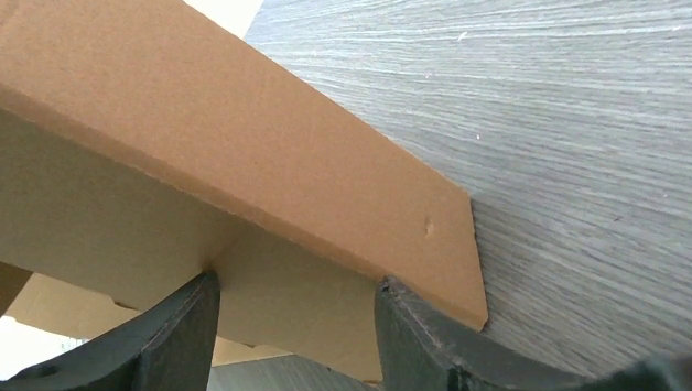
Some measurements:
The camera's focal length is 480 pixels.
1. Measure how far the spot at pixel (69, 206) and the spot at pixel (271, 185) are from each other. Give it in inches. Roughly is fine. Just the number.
2
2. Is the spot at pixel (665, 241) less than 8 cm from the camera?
Nope.
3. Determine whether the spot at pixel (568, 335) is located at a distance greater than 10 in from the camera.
Nope.
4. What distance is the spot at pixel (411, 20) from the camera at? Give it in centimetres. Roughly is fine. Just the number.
33
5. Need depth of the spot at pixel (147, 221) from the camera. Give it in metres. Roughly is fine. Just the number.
0.12
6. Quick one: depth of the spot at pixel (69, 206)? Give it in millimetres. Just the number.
117
